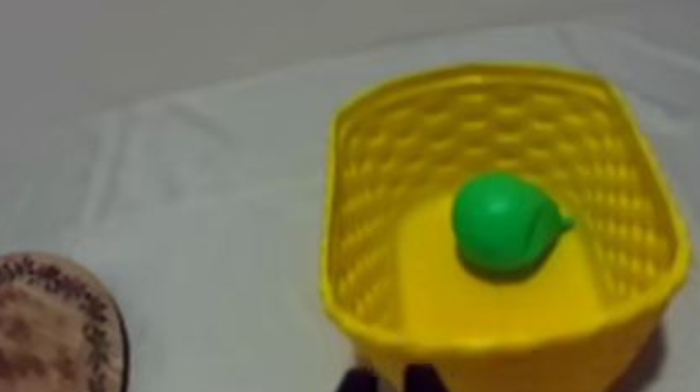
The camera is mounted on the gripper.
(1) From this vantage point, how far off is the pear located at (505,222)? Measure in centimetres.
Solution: 39.5 centimetres
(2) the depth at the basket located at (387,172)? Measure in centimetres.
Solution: 44.1 centimetres
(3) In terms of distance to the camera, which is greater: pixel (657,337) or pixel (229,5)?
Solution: Pixel (229,5)
